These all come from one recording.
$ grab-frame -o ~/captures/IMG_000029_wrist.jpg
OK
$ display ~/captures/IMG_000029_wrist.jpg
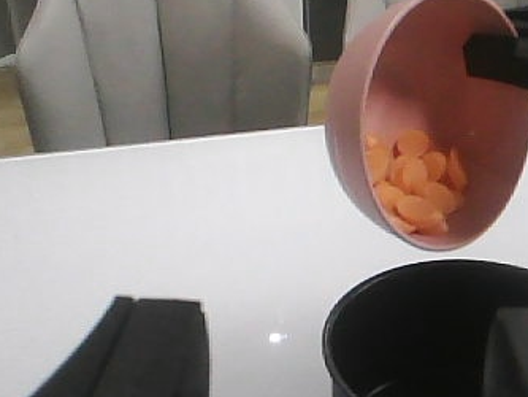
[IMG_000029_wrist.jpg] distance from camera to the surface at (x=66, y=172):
88.4 cm
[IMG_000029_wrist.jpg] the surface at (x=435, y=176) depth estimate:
42.7 cm
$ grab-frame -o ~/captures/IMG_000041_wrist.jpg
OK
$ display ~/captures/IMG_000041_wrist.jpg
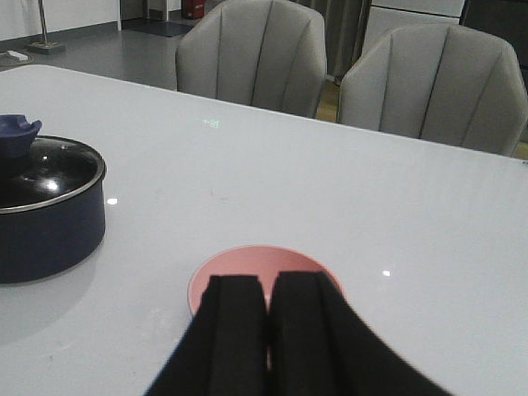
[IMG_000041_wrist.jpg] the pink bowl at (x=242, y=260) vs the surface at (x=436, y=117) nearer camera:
the pink bowl at (x=242, y=260)
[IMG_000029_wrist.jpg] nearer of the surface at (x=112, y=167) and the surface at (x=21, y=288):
the surface at (x=21, y=288)
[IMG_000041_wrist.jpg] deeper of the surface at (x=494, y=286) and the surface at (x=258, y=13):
the surface at (x=258, y=13)
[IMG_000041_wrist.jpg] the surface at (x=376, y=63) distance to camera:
123.6 cm
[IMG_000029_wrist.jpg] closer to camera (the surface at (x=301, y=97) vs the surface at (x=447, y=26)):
the surface at (x=447, y=26)
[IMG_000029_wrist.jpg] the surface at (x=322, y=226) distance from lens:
74.1 cm
